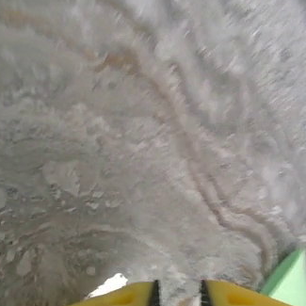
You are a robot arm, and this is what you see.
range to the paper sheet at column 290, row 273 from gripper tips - 0.086 m
